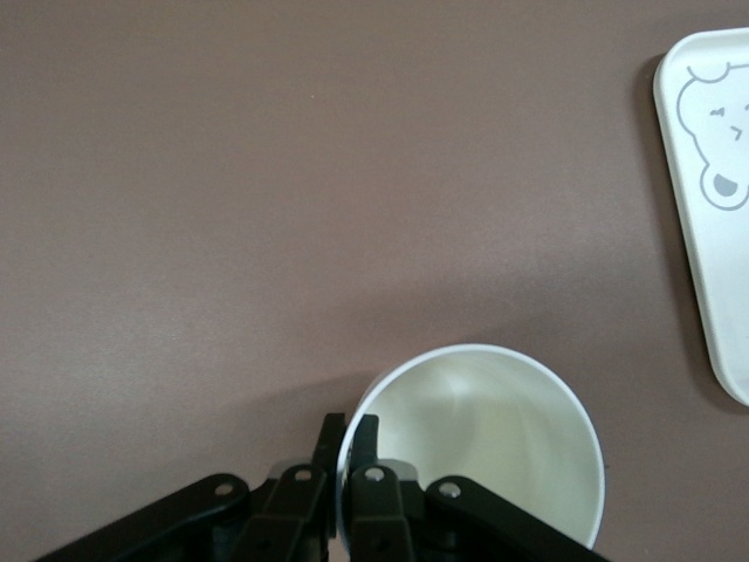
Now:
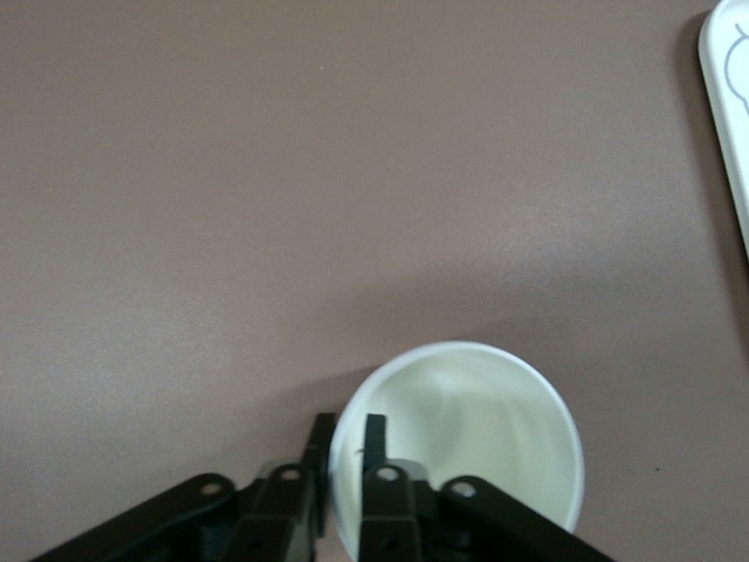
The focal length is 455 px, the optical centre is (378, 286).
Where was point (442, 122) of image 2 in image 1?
[421, 148]
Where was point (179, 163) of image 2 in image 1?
[181, 180]
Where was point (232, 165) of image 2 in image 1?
[229, 183]
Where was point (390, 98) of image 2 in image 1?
[374, 126]
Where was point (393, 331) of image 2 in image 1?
[372, 337]
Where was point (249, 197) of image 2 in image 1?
[244, 212]
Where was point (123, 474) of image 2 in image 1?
[123, 462]
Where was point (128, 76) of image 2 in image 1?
[135, 100]
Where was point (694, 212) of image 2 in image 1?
[647, 235]
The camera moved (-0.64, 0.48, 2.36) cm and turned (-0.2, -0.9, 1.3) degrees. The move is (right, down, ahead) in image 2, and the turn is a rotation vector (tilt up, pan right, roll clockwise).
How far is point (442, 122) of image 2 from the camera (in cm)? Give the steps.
Match in image 1: (421, 148)
Lens distortion: small
Without the rotation = (421, 148) rotated by (0.2, 0.9, -1.3) degrees = (425, 145)
Shift in y = 145 − 122 = 23 px
Pixels from centre = 145 − 286 = -141 px
Depth = (focal length × move down − pixels from centre × move ahead) / shift = (455 × 0.48 − (-141) × 2.36) / 23 = (218.4 − (-332.76)) / 23 = 551.16 / 23 = 24.0 cm
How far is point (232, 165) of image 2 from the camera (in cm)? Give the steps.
Match in image 1: (229, 183)
Lens distortion: small
Without the rotation = (229, 183) rotated by (0.2, 0.9, -1.3) degrees = (234, 185)
Shift in y = 185 − 165 = 20 px
Pixels from centre = 185 − 286 = -101 px
Depth = (focal length × move down − pixels from centre × move ahead) / shift = (455 × 0.48 − (-101) × 2.36) / 20 = (218.4 − (-238.36)) / 20 = 456.76 / 20 = 22.8 cm
